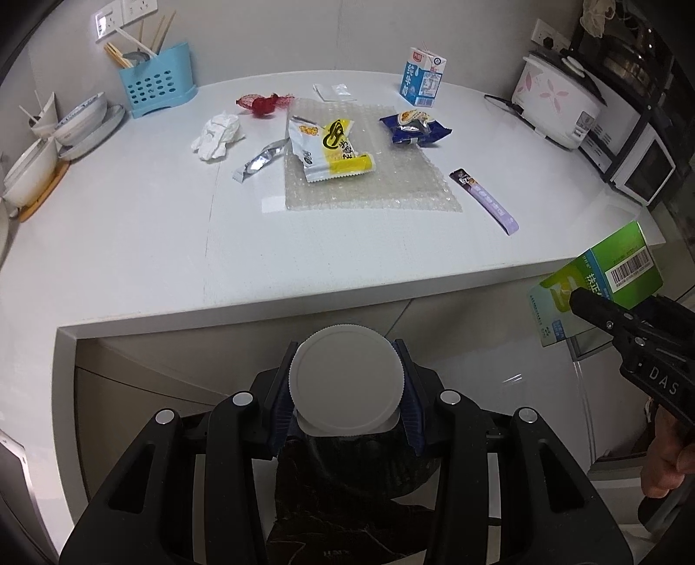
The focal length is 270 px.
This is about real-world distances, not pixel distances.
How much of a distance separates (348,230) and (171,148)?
0.298 metres

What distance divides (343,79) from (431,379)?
57.4 cm

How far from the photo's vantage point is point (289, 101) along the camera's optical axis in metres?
0.335

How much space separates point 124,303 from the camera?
0.180 meters

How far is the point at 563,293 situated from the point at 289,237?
0.223 meters

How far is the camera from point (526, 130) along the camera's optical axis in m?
0.448

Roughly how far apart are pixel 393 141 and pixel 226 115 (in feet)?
0.692

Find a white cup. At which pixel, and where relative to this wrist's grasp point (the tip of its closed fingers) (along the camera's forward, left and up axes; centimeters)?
(345, 383), offset (-4.9, 0.0, 0.4)

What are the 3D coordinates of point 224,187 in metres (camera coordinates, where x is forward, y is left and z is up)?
(0.250, 0.128, 0.105)

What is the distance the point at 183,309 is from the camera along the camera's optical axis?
18.5 centimetres

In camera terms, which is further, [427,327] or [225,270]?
[427,327]

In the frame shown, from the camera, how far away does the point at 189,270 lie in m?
0.201

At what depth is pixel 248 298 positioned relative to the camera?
0.195 m

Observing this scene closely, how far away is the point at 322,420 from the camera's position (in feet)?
0.250

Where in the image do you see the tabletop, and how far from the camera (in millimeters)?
[130, 244], 208 millimeters

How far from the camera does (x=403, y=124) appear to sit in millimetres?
298

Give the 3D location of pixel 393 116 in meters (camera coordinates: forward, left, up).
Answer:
(0.310, -0.066, 0.232)

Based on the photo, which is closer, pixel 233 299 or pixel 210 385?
pixel 233 299

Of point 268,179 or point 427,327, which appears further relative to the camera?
point 427,327
